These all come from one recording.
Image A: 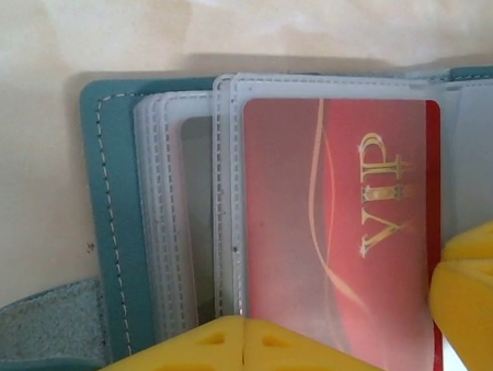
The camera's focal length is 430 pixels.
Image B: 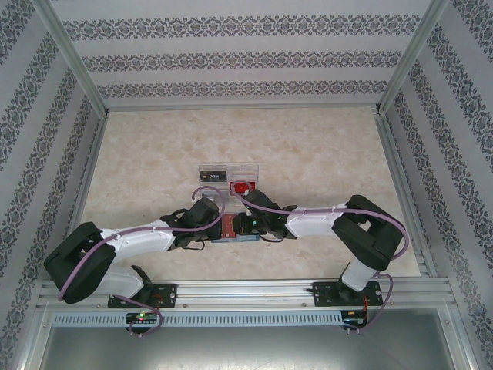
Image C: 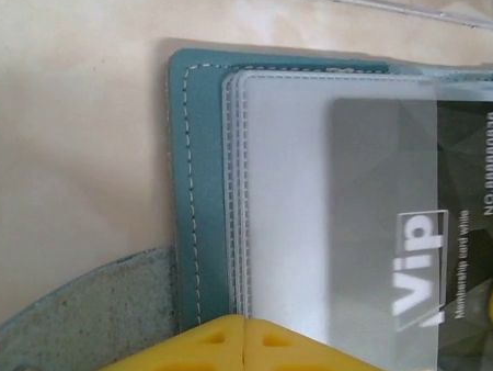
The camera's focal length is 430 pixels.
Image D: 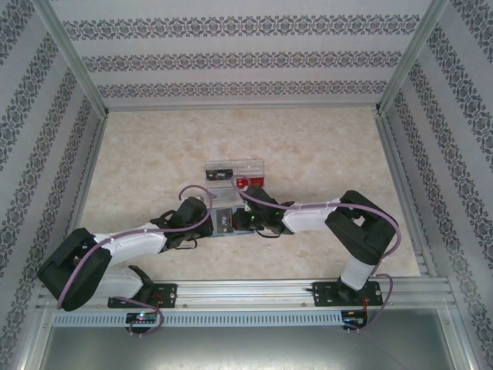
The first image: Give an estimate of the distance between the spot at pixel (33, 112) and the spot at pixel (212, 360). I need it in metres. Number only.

0.060

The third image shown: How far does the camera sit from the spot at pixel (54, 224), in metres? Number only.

0.083

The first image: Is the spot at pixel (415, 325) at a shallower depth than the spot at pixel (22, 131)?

no

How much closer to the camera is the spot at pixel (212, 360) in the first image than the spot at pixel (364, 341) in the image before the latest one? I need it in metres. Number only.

0.032

